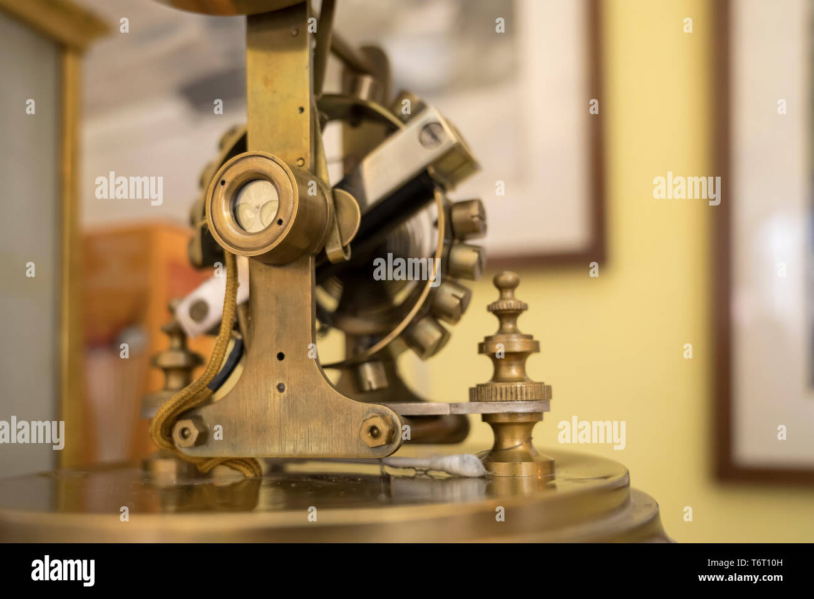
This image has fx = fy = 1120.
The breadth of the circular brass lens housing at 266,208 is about 3.5 cm.
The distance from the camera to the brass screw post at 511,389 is 32.4 cm.
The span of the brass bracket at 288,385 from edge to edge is 5.9 cm.
